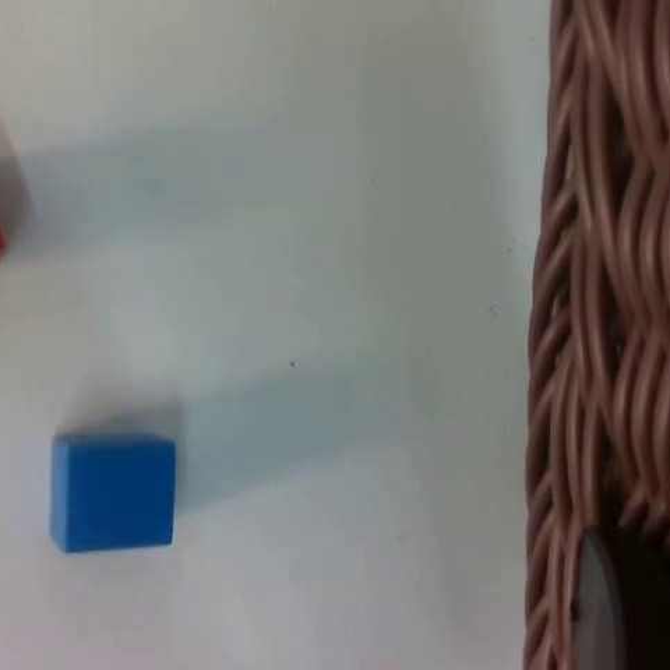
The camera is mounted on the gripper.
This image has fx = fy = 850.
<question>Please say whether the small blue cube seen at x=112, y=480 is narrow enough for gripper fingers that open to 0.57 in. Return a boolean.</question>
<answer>False</answer>
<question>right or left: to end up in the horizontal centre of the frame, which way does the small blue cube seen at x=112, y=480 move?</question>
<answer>Right</answer>
